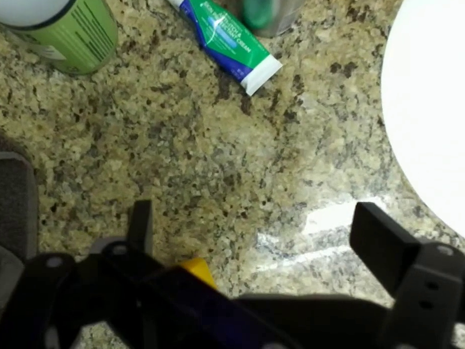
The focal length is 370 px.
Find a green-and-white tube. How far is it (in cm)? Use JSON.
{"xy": [228, 35], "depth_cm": 29.1}
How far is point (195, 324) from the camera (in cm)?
7.9
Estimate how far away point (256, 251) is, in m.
0.30
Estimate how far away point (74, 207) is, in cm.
31.1
